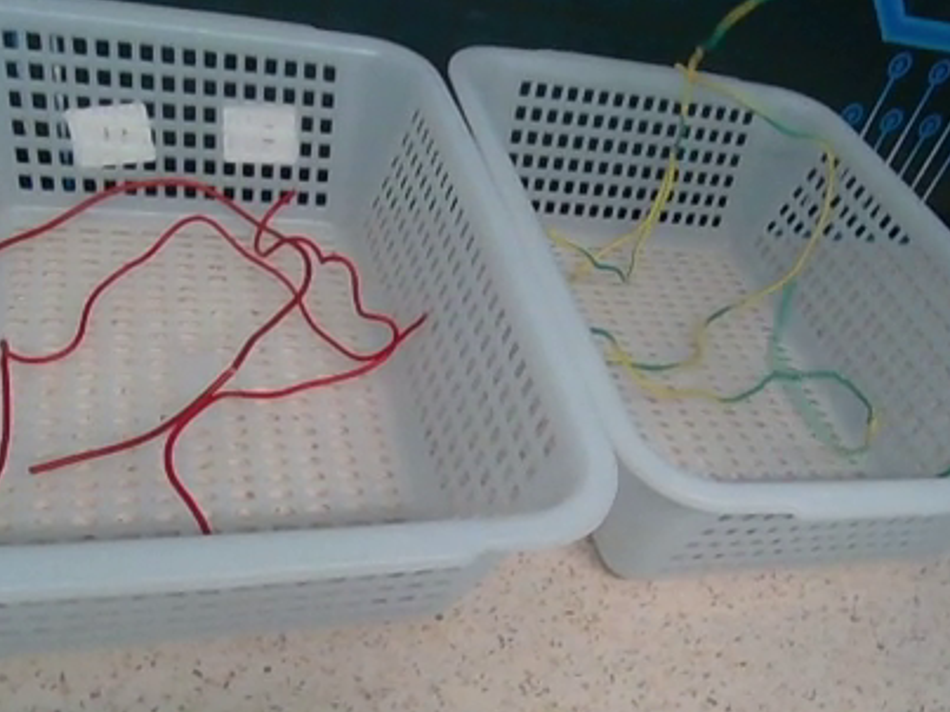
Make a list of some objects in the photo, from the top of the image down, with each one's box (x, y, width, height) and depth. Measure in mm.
- white plastic connector: [66, 101, 90, 66], 478 mm
- white plastic connector: [222, 104, 77, 61], 501 mm

